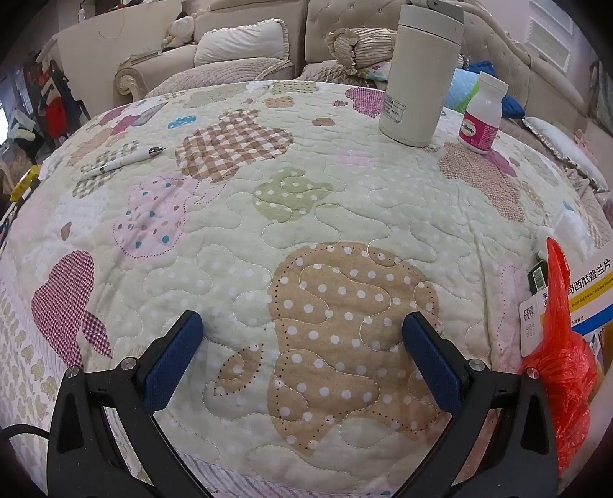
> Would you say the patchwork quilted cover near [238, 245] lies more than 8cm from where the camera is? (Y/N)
Y
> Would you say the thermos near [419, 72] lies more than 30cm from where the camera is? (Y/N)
N
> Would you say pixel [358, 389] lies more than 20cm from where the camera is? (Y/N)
N
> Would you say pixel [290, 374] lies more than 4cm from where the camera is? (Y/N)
Y
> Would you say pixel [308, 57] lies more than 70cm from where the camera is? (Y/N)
Y
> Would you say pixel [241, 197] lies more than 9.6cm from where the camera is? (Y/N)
Y
